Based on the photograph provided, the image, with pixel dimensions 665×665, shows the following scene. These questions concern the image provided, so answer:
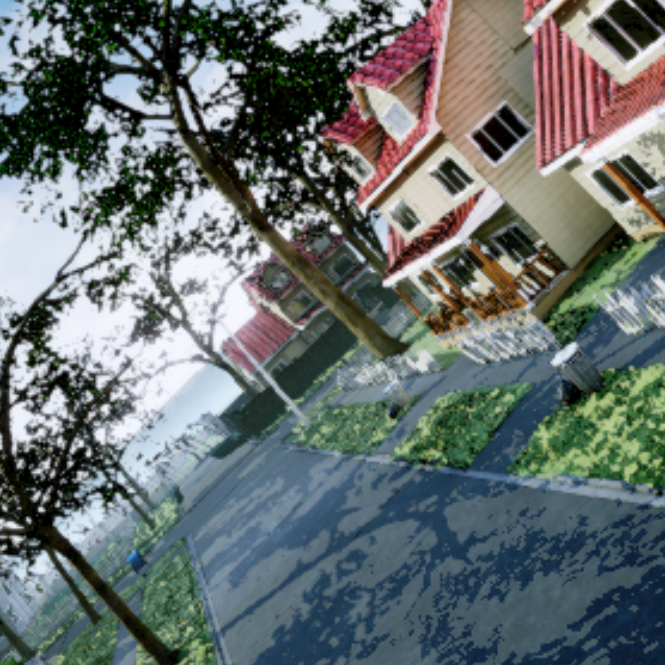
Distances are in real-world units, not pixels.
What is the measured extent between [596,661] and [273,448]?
121 feet

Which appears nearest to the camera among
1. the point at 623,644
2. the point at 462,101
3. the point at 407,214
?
the point at 623,644

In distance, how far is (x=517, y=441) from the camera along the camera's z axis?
690 inches

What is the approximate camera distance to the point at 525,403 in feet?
62.2

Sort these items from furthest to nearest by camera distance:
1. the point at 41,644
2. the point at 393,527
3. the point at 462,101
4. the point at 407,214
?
the point at 41,644 > the point at 407,214 > the point at 462,101 > the point at 393,527

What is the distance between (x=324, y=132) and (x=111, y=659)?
2117 centimetres

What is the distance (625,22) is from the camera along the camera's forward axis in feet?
50.2

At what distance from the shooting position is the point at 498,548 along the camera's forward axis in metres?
14.3

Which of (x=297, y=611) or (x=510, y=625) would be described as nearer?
(x=510, y=625)

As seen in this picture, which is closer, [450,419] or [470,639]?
[470,639]

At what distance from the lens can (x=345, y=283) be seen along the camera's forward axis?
63.7 meters

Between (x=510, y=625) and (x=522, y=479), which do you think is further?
(x=522, y=479)

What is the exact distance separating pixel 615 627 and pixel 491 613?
108 inches

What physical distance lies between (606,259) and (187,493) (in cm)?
4594

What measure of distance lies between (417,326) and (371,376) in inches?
224

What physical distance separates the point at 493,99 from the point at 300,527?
591 inches

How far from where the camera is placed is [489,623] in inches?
496

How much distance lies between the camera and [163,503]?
2731 inches

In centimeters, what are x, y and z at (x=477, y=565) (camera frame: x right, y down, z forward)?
(240, 379, 1442)

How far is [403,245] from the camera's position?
34.1 metres

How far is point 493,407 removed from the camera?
20530 mm

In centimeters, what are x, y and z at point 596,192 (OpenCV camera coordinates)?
(730, -407, 2162)

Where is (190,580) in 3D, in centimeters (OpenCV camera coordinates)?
(-589, 953, 3292)
